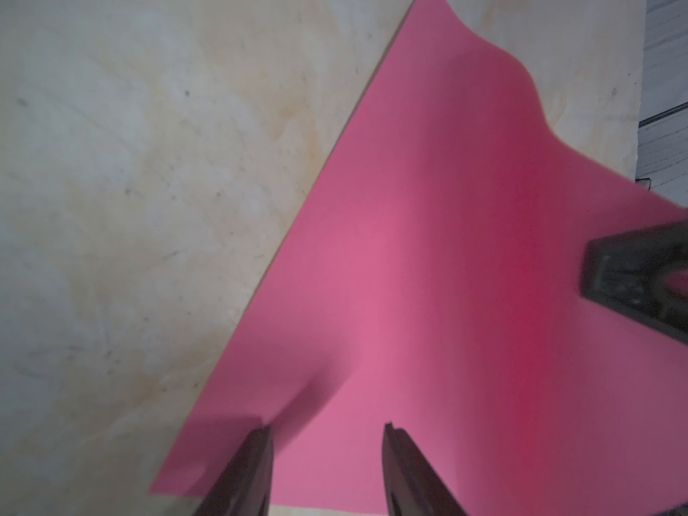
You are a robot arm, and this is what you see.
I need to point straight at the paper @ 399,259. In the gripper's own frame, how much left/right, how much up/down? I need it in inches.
It's 1.3 inches right and 1.6 inches up in the gripper's frame.

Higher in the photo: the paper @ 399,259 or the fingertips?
The paper @ 399,259 is higher in the photo.

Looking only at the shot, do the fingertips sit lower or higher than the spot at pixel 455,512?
The fingertips are higher in the shot.

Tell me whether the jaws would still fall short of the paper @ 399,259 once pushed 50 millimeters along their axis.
no

